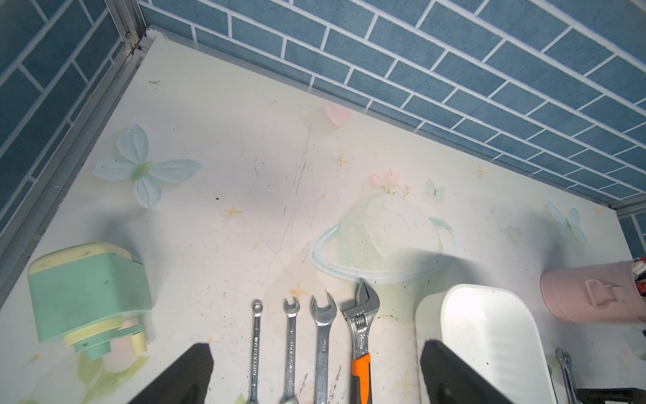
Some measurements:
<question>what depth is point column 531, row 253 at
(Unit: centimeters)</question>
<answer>around 45.7 centimeters</answer>
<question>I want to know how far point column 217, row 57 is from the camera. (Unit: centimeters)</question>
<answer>around 41.1 centimeters</answer>
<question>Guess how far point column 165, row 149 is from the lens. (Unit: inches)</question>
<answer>around 12.3 inches</answer>
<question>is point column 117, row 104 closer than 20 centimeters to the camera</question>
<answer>no</answer>
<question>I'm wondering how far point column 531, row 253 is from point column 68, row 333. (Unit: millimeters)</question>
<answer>around 687 millimeters</answer>
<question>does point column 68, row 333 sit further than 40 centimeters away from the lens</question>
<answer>no</answer>
